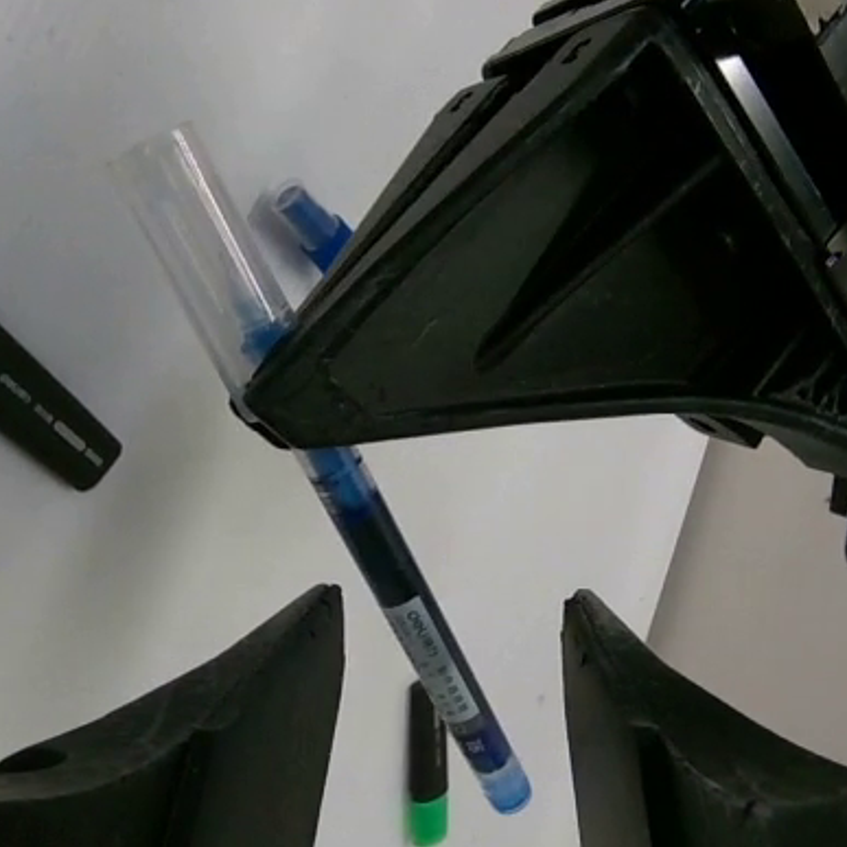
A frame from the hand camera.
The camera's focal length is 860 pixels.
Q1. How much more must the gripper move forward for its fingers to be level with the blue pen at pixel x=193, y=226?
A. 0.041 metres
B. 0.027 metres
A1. B

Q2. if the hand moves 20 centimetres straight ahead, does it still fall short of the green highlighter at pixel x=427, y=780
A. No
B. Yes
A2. A

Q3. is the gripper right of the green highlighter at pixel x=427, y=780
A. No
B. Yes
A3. B

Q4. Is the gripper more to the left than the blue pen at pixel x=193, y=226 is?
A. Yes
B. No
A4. B

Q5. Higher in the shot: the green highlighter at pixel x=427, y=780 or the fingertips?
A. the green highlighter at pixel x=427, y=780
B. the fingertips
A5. B

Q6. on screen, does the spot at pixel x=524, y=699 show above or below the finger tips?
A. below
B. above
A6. A

